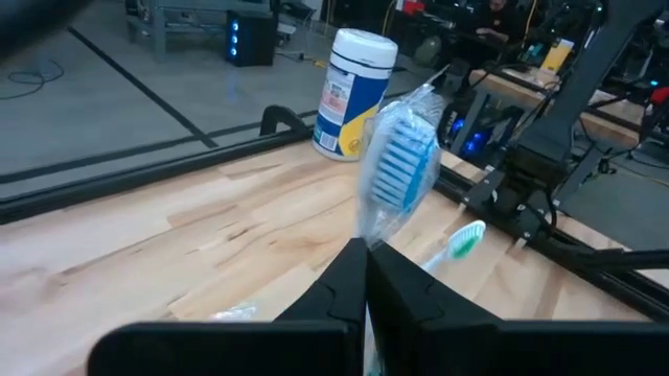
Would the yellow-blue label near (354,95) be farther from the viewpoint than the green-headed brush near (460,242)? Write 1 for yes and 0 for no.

1

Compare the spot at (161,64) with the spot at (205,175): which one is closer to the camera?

The spot at (205,175).

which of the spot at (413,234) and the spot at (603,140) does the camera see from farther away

The spot at (603,140).

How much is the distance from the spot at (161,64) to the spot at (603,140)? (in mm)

~3450 mm.

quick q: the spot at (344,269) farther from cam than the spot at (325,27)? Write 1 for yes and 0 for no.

0

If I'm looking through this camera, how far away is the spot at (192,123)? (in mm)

~2405 mm.

